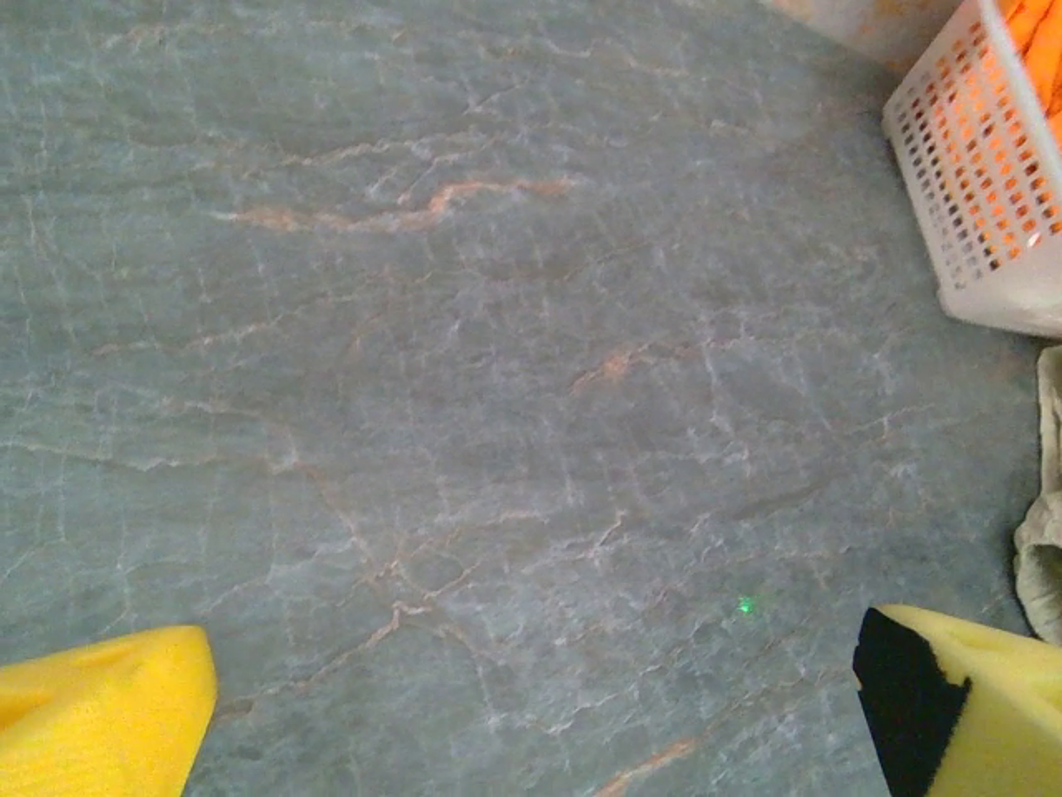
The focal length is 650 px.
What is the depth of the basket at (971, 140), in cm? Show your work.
True size ≈ 22.2 cm
Edge pixels: (938, 37), (1034, 332)
Apparent size = √((1034 - 938)² + (332 - 37)²) = 310 px
Distance = focal length · true size / apparent size = 650 · 22.2 / 310 = 46.5 cm
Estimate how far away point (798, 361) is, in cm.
37.8
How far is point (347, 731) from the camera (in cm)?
21.4
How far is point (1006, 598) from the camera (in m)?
0.39
